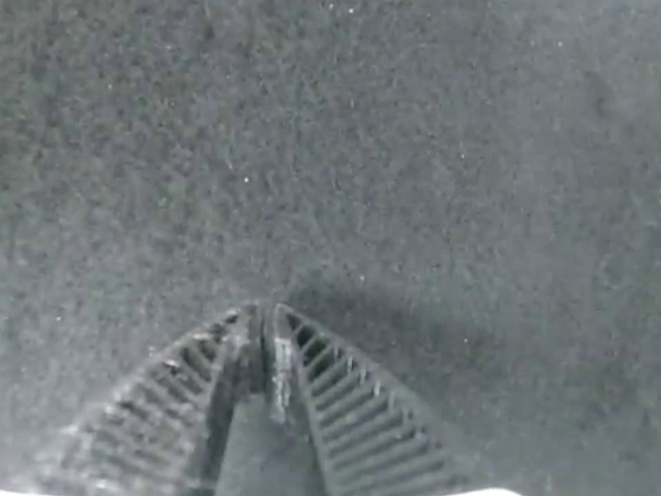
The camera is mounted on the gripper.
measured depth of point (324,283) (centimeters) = 14.2
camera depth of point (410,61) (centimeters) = 14.4
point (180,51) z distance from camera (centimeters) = 13.8
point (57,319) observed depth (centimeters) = 13.5
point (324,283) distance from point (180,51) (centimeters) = 6.1
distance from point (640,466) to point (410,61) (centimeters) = 10.8
